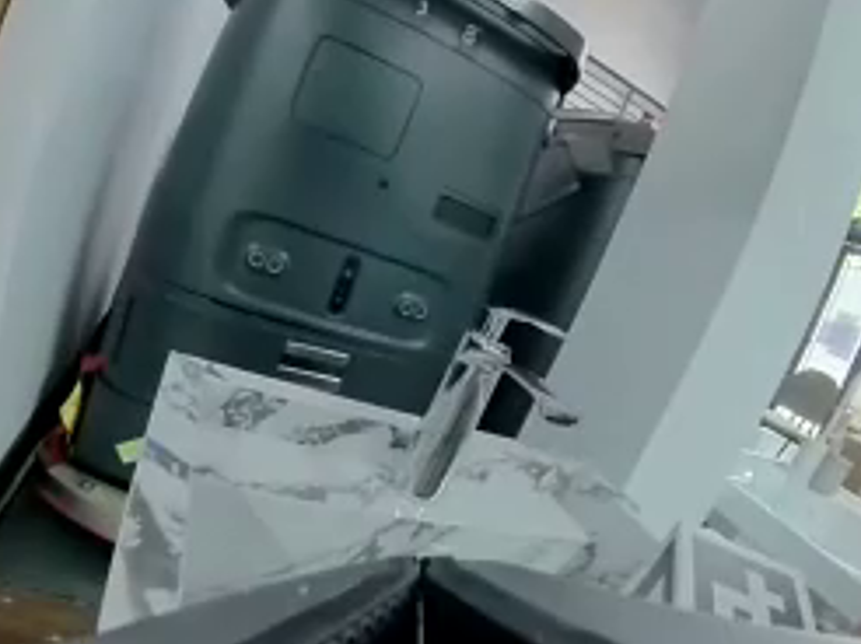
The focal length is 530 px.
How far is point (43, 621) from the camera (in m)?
0.565
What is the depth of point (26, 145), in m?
0.508
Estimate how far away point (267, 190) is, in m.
0.679
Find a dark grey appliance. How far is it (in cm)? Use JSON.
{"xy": [369, 187], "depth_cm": 71.6}
